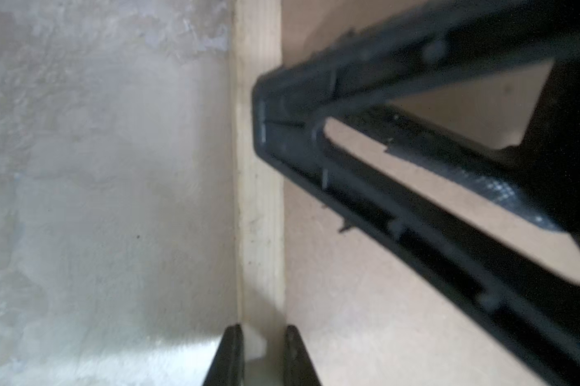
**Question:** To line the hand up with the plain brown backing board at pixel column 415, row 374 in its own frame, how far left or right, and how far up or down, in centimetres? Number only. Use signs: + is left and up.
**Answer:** -6.7, -3.4

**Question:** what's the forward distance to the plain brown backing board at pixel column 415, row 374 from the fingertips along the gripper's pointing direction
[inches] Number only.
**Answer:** 0.4

